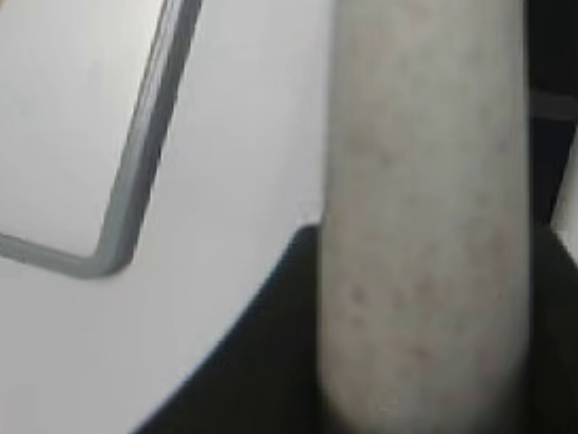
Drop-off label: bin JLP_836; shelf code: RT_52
distance the point at <62, 297> and the point at <276, 244>
Use mm. Looks like 81 mm.
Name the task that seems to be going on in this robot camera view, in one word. Grasping
Is the point at <153, 208> less than 920 mm out from the lens? Reply YES or NO. YES.
Depth order question: does the point at <301, 172> come after the spot at <428, 45> going away from the camera? Reply YES or NO. YES.
Measure the straight-line distance from the spot at <428, 45> to the point at <301, 172>. Use mm. Roughly 290 mm.
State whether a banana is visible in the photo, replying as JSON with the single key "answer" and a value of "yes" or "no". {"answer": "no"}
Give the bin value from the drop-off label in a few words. JLP_836
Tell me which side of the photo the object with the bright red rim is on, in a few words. Left, but its rim is grey.
